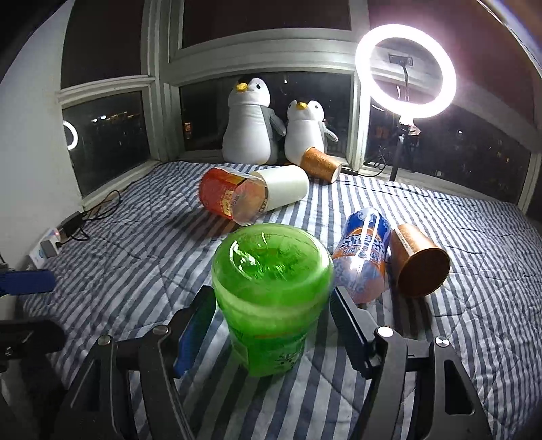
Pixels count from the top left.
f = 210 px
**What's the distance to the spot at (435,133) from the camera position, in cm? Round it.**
roughly 48 centimetres

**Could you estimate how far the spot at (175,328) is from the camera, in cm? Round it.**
roughly 8 centimetres

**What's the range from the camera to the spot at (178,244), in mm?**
roughly 303 millimetres

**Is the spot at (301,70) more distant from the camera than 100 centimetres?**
no

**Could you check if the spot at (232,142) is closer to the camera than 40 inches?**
yes

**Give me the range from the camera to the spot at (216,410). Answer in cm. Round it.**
roughly 12 centimetres

